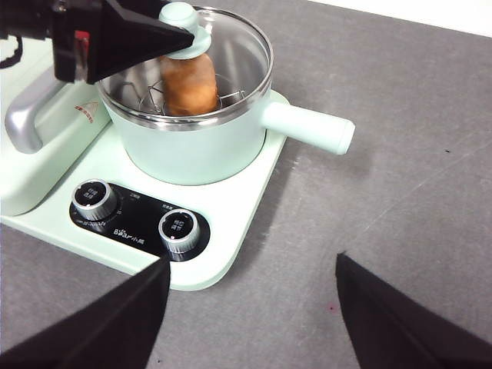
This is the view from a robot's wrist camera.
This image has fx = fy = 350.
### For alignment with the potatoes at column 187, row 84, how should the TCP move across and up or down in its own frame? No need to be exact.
left 6cm, then up 4cm

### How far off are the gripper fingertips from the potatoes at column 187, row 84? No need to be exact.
~22cm

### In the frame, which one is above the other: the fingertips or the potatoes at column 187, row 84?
the potatoes at column 187, row 84

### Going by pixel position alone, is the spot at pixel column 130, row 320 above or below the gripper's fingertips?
below

